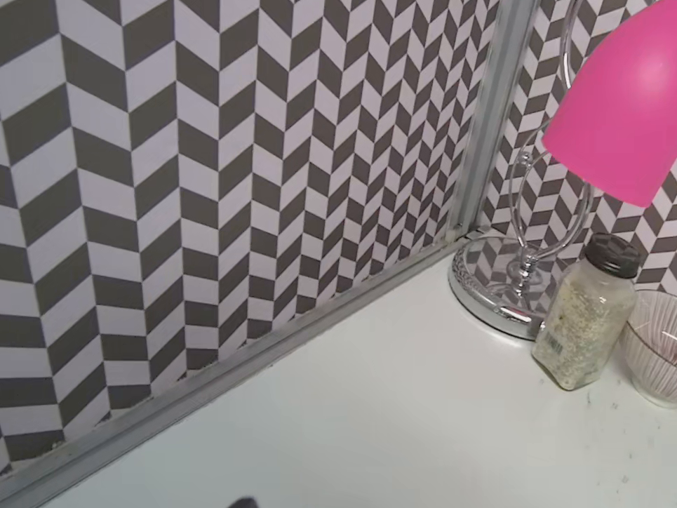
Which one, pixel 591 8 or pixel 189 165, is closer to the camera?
pixel 189 165

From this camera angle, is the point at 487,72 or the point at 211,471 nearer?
the point at 211,471

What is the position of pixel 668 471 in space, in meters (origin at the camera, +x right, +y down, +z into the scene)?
(0.234, 0.149, 0.287)

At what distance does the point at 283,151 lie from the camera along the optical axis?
0.377 meters

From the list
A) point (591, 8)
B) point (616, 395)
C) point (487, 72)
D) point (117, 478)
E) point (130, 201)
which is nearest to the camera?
point (117, 478)

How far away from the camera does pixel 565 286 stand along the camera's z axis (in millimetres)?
328

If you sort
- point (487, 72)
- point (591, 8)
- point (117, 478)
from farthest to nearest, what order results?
point (487, 72) → point (591, 8) → point (117, 478)

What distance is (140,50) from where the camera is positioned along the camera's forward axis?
0.284 meters

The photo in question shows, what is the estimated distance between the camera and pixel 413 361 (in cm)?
36.1

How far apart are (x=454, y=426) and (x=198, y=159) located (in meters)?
0.229

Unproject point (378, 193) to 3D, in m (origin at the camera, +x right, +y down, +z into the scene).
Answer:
(0.045, -0.055, 0.481)

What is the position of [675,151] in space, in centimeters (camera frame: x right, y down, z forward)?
(19.7, -5.8, 23.5)

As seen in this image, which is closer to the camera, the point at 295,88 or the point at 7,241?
the point at 7,241

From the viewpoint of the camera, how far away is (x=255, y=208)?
0.383 meters

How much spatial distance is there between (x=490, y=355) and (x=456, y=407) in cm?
6.7

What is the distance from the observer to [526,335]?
15.27 inches

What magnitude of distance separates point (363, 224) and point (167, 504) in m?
0.279

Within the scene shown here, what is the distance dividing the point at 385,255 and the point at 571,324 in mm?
251

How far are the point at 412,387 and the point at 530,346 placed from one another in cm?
12.2

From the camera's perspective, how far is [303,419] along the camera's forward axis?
31.5cm

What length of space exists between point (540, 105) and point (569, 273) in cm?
25.7

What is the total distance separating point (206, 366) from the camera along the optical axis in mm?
417

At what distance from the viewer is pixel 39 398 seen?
336 millimetres
